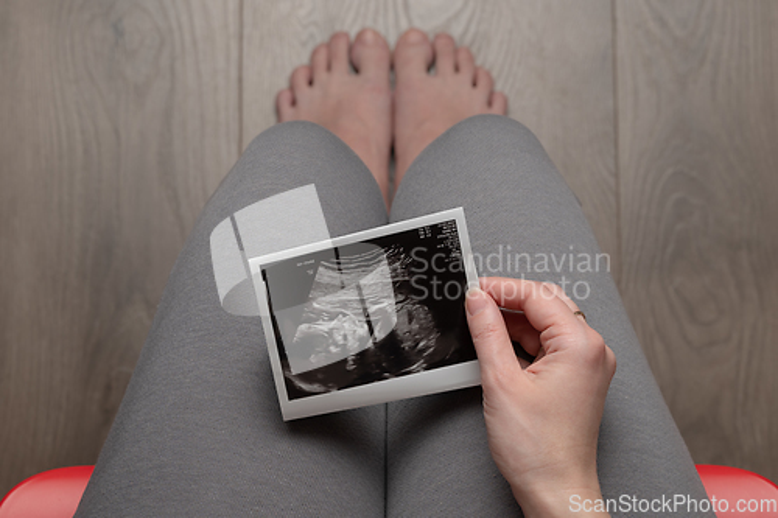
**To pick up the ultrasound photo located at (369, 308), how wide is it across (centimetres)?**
10.5cm.

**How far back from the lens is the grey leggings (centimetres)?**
30.7cm.

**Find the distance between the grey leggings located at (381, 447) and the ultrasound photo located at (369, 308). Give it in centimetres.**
7.6cm.

